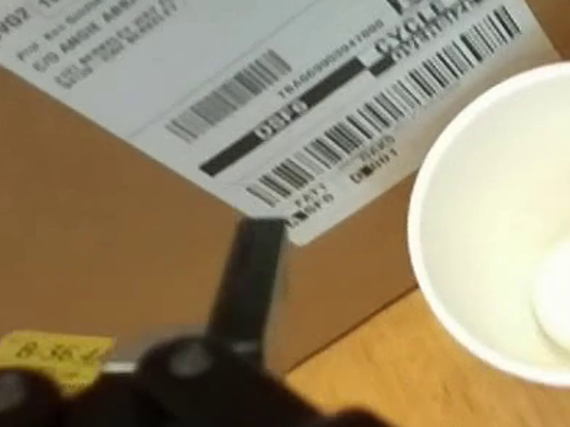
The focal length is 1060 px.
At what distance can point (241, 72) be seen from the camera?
26.1cm

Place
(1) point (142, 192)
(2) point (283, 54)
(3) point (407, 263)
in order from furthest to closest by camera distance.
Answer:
1. (3) point (407, 263)
2. (1) point (142, 192)
3. (2) point (283, 54)

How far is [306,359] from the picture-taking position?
420mm

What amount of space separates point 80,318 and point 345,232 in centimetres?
8.6

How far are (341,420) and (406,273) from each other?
293 millimetres

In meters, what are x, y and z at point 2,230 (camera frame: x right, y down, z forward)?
(-0.071, 0.004, 0.278)

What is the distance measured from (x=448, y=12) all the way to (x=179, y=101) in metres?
0.073

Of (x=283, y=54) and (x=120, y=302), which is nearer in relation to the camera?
(x=283, y=54)

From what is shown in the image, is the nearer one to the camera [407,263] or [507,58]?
[507,58]

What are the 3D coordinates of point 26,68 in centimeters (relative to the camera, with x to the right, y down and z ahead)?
(-5.6, -3.2, 23.5)

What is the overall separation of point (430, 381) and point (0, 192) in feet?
0.622

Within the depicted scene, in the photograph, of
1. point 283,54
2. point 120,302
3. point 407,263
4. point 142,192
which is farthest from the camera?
point 407,263

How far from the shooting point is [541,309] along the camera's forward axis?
33.6 cm

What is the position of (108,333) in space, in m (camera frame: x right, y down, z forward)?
(-0.054, 0.037, 0.340)

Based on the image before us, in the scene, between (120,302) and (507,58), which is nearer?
(507,58)

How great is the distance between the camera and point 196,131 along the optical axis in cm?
27.4

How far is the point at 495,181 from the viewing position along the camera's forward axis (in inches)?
12.27

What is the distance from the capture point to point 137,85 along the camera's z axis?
0.826 ft

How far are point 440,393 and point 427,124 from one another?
12.2 centimetres

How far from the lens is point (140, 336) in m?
0.350

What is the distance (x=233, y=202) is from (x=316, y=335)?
11.0cm

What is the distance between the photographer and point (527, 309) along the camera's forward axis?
0.331 metres

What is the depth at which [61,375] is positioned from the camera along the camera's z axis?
0.351m
